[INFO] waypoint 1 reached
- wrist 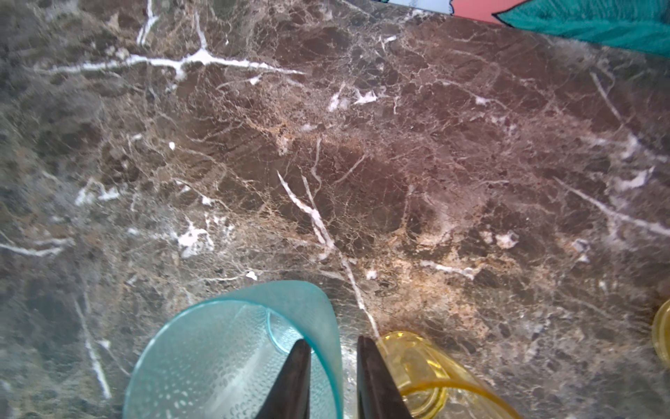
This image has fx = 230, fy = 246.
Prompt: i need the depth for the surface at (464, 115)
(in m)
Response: 0.20

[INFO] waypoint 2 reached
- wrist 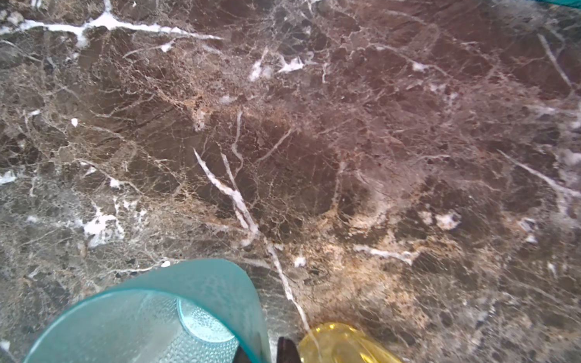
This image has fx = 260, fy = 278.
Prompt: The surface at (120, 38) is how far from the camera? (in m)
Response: 0.21

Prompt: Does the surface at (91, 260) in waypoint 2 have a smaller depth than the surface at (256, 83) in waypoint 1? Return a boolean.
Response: true

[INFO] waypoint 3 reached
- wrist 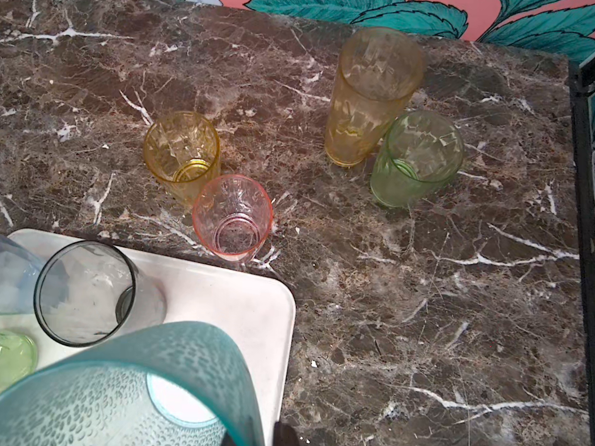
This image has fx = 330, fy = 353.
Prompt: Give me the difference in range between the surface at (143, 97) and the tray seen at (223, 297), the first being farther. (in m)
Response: 0.08

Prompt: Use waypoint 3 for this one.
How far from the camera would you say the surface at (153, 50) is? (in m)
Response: 0.49

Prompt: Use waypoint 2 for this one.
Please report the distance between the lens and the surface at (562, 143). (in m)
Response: 0.21

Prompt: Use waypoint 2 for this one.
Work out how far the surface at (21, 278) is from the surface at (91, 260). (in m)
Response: 0.06

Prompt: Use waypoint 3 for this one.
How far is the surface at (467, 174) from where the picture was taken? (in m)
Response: 0.49

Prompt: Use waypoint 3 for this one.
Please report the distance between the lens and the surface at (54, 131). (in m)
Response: 0.43

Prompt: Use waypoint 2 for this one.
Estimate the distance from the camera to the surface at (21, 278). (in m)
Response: 0.18

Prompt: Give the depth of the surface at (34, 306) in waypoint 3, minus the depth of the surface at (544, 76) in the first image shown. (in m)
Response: 0.04

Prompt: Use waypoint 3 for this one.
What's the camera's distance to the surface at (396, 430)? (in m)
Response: 0.37

